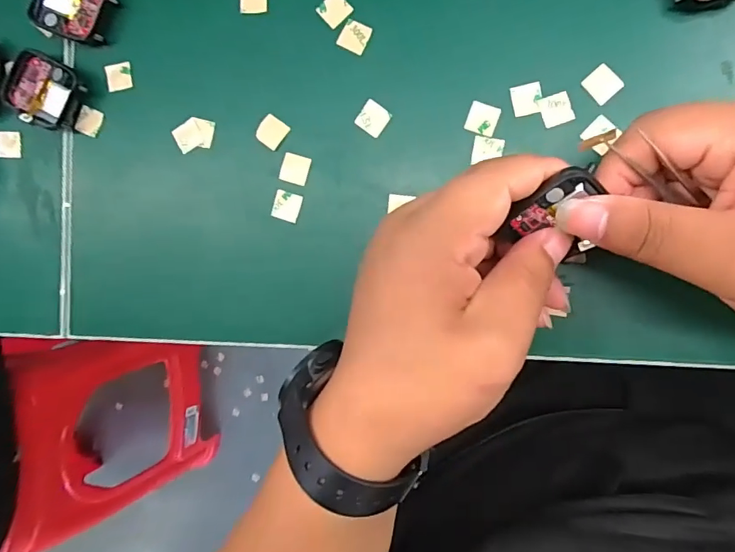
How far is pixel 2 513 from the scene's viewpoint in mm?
651

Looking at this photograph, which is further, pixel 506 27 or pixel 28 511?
pixel 28 511

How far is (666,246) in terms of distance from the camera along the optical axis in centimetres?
16.4

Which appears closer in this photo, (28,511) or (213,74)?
(213,74)

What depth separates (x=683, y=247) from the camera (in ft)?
0.528

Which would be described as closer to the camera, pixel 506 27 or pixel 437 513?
pixel 506 27

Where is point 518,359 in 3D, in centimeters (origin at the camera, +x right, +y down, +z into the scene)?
(5.7, 3.1, 17.8)

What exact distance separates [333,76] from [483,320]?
16.1 cm

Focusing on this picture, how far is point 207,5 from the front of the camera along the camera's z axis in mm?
266

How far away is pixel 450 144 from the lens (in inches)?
9.56

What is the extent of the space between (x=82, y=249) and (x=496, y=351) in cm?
25.0

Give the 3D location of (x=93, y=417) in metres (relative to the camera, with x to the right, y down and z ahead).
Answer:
(-0.597, 0.305, 1.153)

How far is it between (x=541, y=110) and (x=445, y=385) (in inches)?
5.88

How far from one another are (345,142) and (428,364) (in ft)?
0.459

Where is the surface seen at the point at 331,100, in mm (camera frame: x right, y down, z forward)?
(-19, -96, 254)

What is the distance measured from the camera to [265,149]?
265mm

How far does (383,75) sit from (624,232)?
0.485 ft

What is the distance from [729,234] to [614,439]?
21.6 cm

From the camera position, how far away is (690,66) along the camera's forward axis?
0.699ft

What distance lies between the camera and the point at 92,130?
0.942ft

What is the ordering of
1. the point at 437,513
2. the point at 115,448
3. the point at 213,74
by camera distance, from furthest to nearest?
1. the point at 115,448
2. the point at 437,513
3. the point at 213,74

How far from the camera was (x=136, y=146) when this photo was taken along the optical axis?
0.283 m

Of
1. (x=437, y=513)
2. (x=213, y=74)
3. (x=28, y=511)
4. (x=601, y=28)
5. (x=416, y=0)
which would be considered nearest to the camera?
(x=601, y=28)
